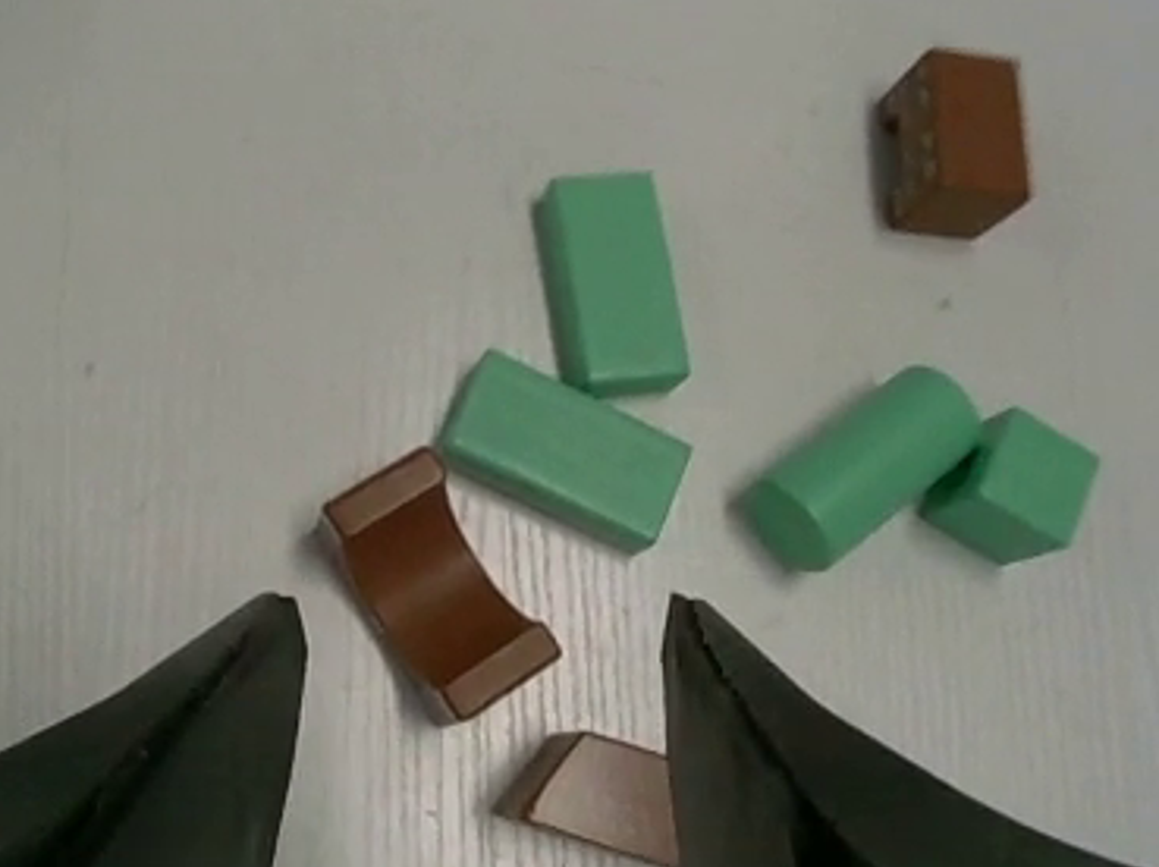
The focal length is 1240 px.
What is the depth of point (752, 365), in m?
0.347
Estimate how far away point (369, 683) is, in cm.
30.4
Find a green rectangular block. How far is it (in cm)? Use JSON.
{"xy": [548, 444], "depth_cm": 31.3}
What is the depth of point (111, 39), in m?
0.325
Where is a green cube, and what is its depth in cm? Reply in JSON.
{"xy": [1009, 504], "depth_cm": 32.2}
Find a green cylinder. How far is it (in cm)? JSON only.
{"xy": [903, 435], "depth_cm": 32.2}
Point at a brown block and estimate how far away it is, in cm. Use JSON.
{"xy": [953, 114], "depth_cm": 34.7}
